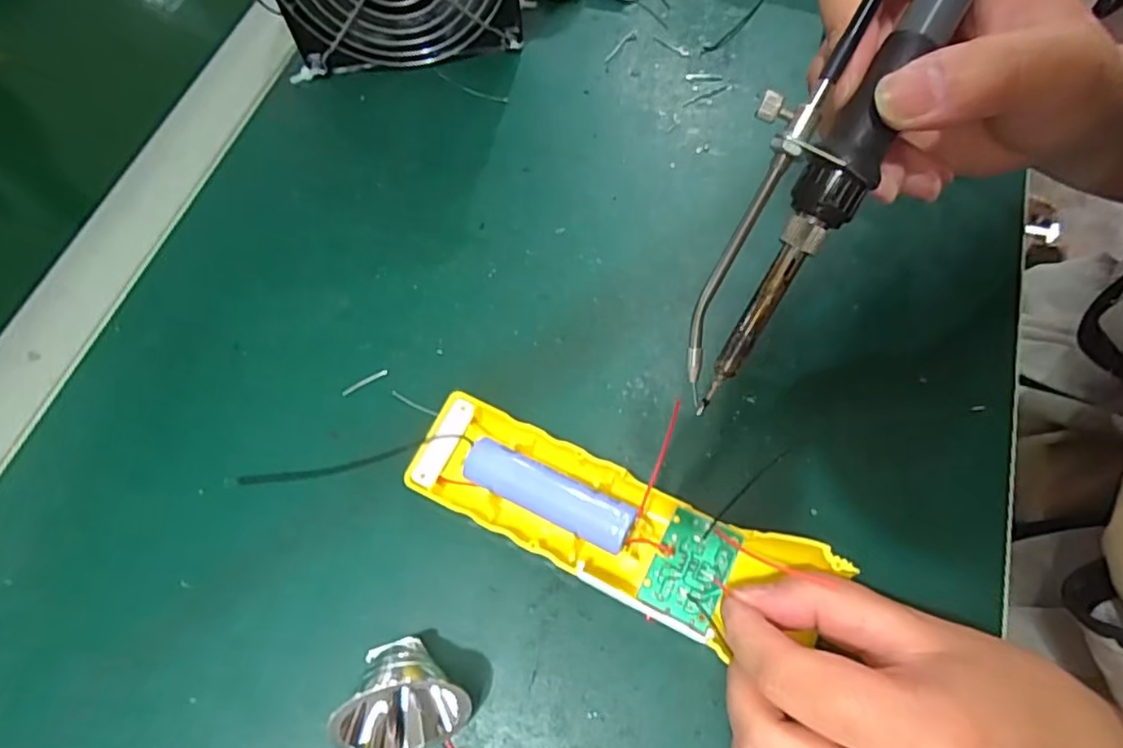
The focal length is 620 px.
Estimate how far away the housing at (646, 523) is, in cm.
23.0
